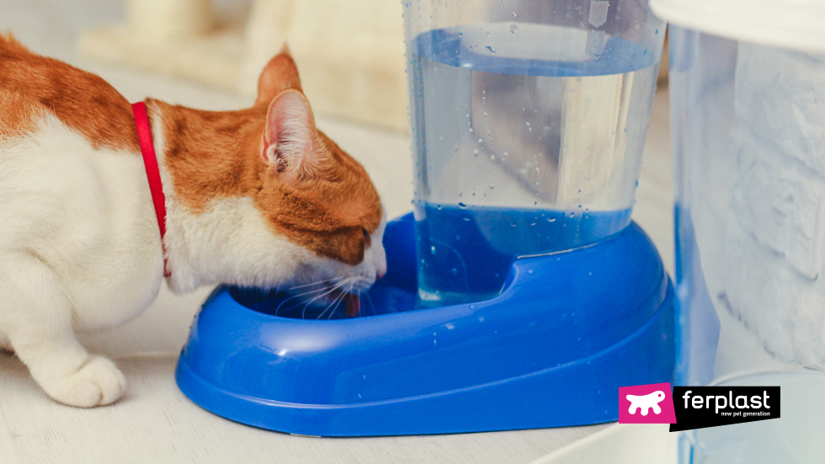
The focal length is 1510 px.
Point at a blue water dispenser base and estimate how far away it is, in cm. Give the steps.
Position in the image: (444, 349)
Opposite edges: (176, 376), (673, 322)
Apparent span = √((673 − 176)² + (376 − 322)²) = 500 px
True span ≈ 25.6 cm
Depth = focal length × true span / apparent span = 1510 × 25.6 / 500 = 77.3 cm
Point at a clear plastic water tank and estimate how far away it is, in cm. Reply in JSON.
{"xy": [529, 44], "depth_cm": 78.1}
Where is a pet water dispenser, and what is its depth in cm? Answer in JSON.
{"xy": [491, 163], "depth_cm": 80.0}
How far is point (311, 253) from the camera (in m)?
0.777
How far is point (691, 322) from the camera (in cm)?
72.9
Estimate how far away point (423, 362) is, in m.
0.765
